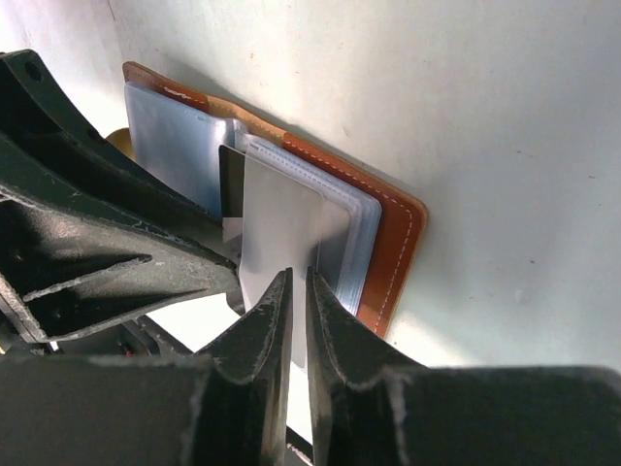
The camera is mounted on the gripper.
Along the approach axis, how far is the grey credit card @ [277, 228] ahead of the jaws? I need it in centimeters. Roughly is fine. Something like 2 cm.
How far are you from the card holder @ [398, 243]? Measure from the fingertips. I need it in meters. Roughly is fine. 0.04 m away.
